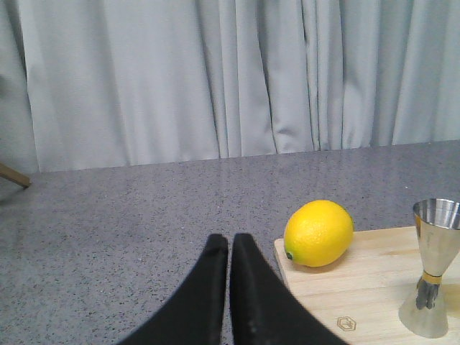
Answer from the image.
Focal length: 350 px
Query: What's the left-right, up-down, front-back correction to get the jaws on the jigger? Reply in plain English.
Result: Move the gripper 17.4 centimetres right, 17.0 centimetres down and 15.1 centimetres forward.
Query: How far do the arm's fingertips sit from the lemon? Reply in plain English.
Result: Something like 28.1 centimetres.
